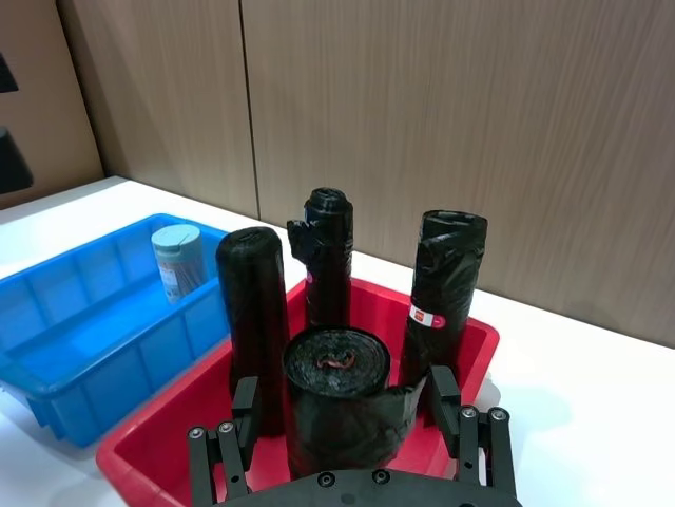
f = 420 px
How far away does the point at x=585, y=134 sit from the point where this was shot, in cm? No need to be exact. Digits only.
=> 38
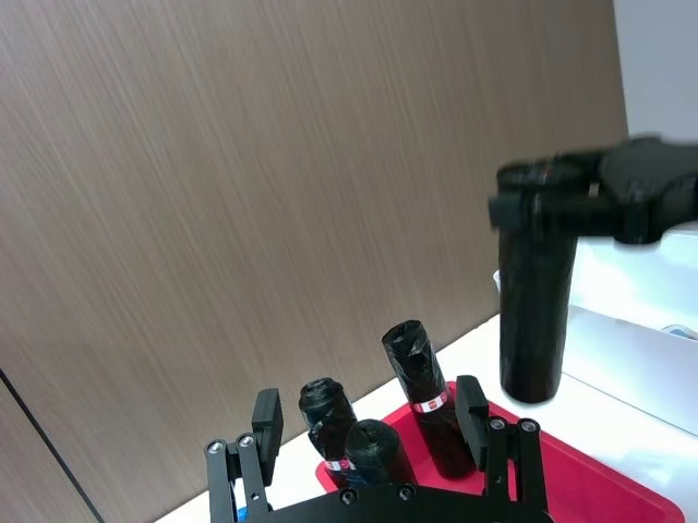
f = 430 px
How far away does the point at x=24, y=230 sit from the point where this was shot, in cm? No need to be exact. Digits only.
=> 43
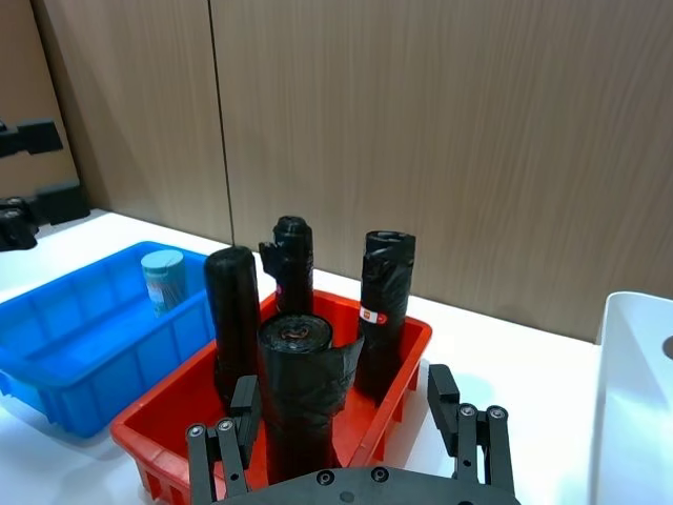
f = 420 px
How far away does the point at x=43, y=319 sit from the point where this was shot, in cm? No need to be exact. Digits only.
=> 46
